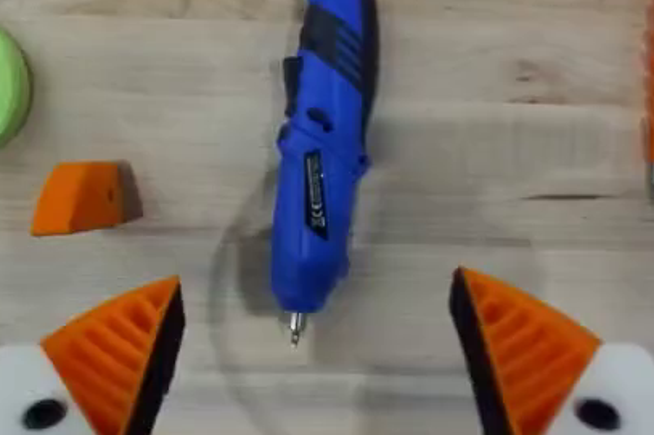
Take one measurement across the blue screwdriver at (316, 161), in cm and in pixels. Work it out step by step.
Physical span ≈ 5.2 cm
Edge pixels: (282, 159), (368, 165)
Apparent span = √((368 - 282)² + (165 - 159)²) = 86 px
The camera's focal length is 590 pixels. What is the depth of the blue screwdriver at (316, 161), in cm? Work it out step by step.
Depth = focal length × physical span / apparent span = 590 × 5.2 / 86 = 35.7 cm
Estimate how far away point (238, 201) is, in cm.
37.9
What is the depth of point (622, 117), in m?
0.371
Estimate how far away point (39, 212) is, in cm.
30.1
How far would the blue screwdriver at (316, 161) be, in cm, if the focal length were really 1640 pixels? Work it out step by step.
Depth = focal length × physical span / apparent span = 1640 × 5.2 / 86 = 99.2 cm
